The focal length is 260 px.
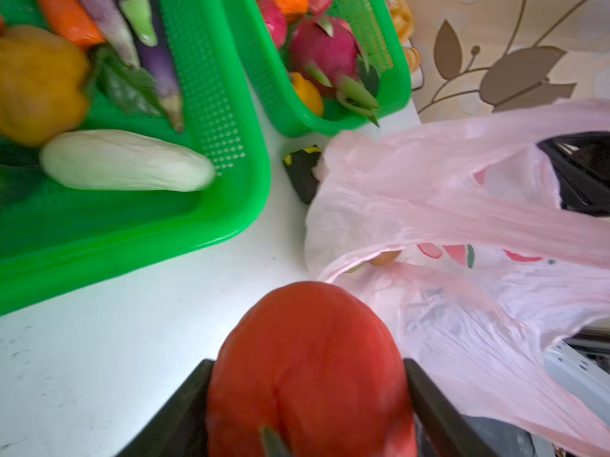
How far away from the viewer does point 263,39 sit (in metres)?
0.259

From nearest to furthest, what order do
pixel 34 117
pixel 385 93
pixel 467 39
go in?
1. pixel 34 117
2. pixel 385 93
3. pixel 467 39

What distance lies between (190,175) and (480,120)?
9.59 inches

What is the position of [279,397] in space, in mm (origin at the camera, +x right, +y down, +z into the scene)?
(-7, 42, 69)

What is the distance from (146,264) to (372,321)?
15.8 centimetres

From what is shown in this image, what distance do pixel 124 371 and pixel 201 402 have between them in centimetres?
21.6

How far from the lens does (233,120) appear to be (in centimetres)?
24.1

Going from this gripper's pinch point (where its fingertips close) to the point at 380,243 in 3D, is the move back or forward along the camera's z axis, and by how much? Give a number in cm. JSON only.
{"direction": "forward", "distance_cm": 11.0}

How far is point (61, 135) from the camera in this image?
0.673 ft

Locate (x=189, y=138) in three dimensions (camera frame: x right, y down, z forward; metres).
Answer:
(-0.130, -0.095, 0.289)

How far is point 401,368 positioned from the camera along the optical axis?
80 millimetres

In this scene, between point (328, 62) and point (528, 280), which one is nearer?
point (528, 280)

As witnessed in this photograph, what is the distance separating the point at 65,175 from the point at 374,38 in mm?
447

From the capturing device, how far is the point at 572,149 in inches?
9.19

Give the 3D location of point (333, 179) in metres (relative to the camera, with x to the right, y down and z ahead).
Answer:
(0.028, -0.045, 0.248)

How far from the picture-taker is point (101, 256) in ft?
0.541

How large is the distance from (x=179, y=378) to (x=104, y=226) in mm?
155

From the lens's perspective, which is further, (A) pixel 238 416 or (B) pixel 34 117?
(B) pixel 34 117

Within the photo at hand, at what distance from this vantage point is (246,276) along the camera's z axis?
12.17 inches

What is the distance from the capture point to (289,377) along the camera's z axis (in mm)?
71

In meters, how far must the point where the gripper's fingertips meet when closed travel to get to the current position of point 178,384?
0.224

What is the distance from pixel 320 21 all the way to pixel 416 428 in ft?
1.265

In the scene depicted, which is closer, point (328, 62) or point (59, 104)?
point (59, 104)

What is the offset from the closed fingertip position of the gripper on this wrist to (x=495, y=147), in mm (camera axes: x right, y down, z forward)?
(129, -103, 78)

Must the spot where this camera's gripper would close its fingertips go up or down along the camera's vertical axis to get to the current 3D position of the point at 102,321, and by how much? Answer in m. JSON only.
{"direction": "down", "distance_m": 0.027}

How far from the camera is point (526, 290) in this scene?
0.736 feet

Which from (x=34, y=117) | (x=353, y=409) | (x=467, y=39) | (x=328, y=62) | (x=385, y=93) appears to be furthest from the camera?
(x=467, y=39)
